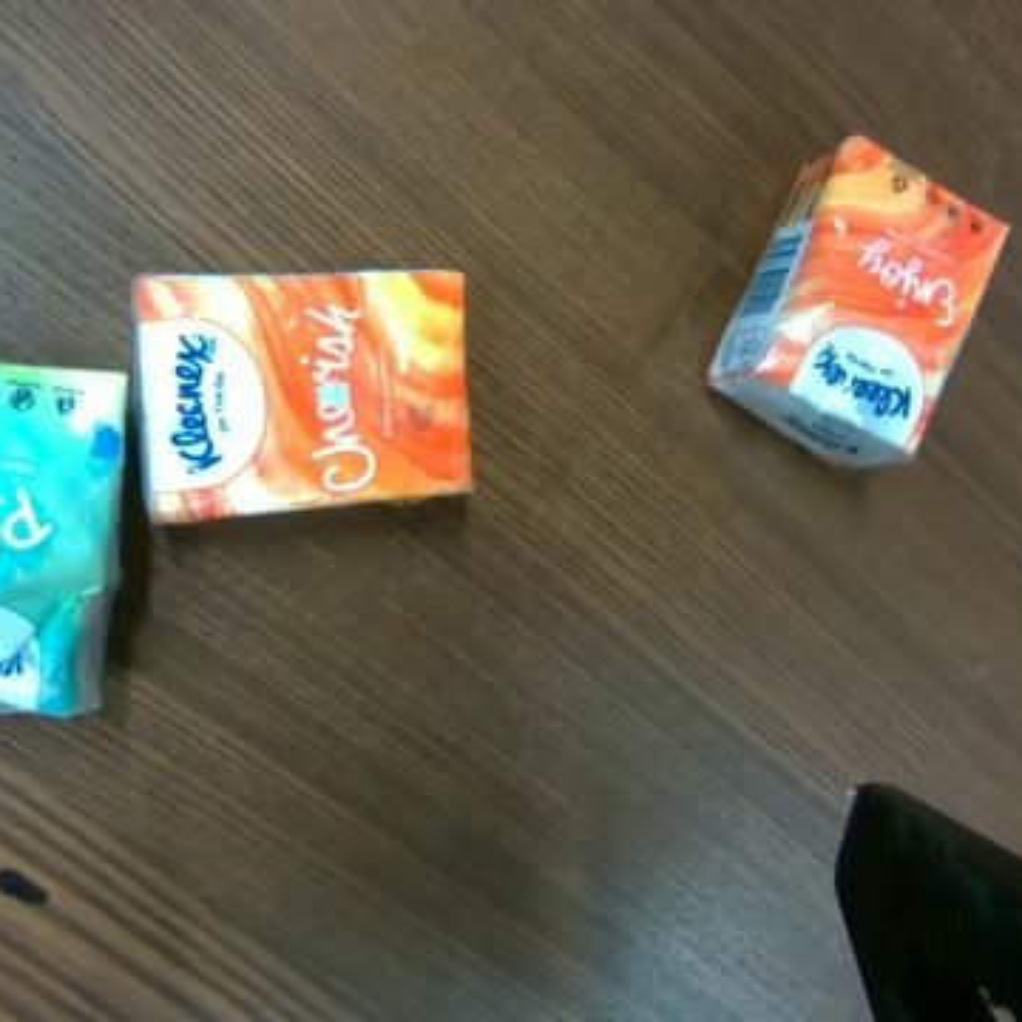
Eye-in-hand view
How far does the orange pack @ (302,387) extend at its longest (centimetres)? Digits only.
7.0

Based on this photo, what's the distance between the orange pack @ (302,387) and the small orange carton @ (855,310) (centimetres)? Digits only.
14.6

Looking at this photo, what's the depth of the orange pack @ (302,387) (centimetres)? Digits only.
19.7

Any idea how wide the small orange carton @ (855,310) is (centimetres)? Digits only.
5.4

What's the grasp width for the orange pack @ (302,387) (centimetres)? Digits only.
4.9

Estimate depth: the small orange carton @ (855,310). [centimetres] Digits only.
23.4

